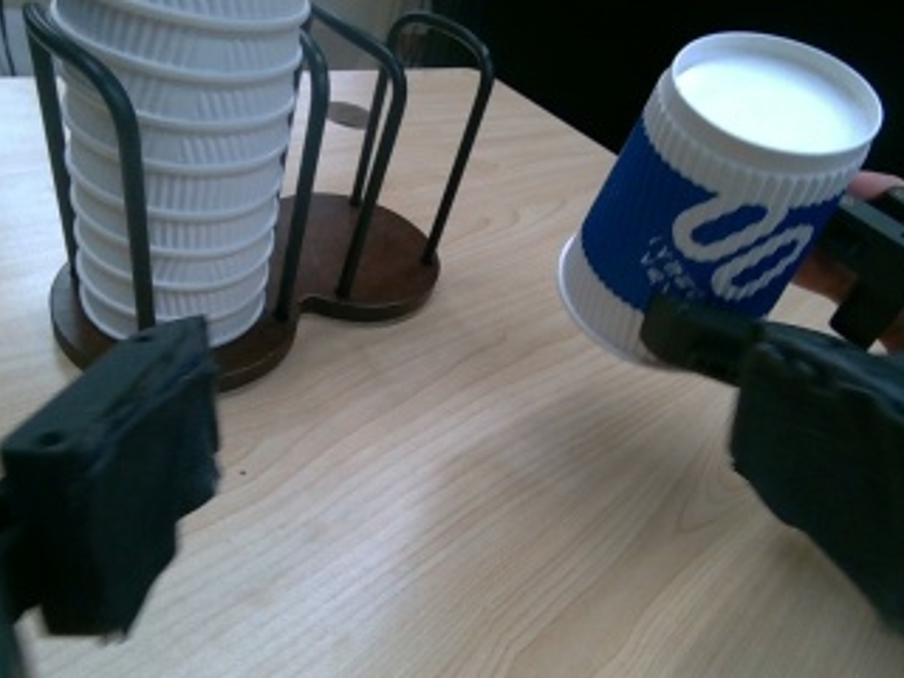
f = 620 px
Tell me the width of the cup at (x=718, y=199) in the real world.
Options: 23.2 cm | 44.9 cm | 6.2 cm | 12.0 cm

6.2 cm

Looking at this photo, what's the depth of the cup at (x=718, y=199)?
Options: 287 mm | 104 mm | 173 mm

173 mm

